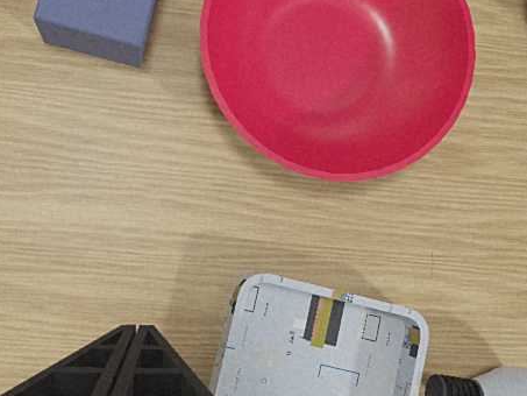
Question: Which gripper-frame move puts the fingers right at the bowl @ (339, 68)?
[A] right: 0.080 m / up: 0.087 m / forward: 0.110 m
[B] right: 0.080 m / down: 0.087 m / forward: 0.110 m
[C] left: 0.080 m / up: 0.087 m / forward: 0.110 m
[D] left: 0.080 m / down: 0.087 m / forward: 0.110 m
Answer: [A] right: 0.080 m / up: 0.087 m / forward: 0.110 m

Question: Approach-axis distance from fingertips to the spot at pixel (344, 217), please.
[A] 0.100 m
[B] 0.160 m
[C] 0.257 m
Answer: [A] 0.100 m

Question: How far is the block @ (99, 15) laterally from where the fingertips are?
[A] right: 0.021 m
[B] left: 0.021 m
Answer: [B] left: 0.021 m

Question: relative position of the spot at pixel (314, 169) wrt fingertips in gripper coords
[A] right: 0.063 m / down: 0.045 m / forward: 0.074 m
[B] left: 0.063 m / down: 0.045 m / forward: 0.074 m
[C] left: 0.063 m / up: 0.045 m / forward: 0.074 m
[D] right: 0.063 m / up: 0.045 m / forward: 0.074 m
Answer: [D] right: 0.063 m / up: 0.045 m / forward: 0.074 m

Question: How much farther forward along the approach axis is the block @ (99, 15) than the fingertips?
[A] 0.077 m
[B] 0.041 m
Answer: [A] 0.077 m

